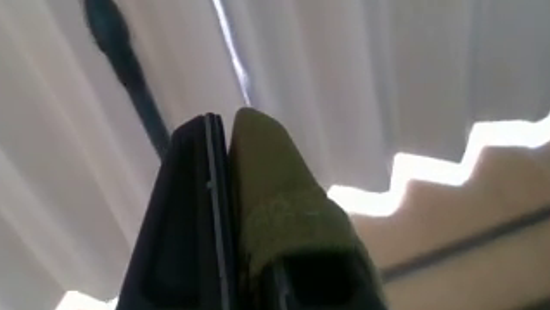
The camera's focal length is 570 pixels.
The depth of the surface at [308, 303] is 8.8 centimetres.
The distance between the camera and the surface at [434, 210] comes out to 122.5 centimetres.
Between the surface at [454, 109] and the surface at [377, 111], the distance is 16.4 centimetres.
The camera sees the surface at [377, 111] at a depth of 105.7 centimetres.
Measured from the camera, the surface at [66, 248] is 104.6 centimetres away.
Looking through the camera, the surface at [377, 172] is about 119.0 centimetres away.
